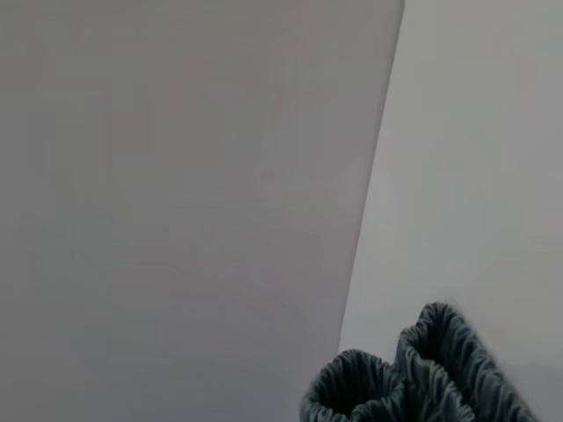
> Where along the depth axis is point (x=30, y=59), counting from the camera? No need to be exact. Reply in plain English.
In this image, the depth of point (x=30, y=59) is roughly 318 millimetres.
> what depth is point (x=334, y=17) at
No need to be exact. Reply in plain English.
The range from the camera to point (x=334, y=17) is 360 millimetres.
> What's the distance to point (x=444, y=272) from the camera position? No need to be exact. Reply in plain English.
In camera coordinates, point (x=444, y=272) has a depth of 279 millimetres.
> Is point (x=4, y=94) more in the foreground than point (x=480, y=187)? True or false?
false
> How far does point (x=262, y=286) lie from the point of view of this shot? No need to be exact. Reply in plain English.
Point (x=262, y=286) sits 396 millimetres from the camera.
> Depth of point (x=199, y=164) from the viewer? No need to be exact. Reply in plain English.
Point (x=199, y=164) sits 361 millimetres from the camera.
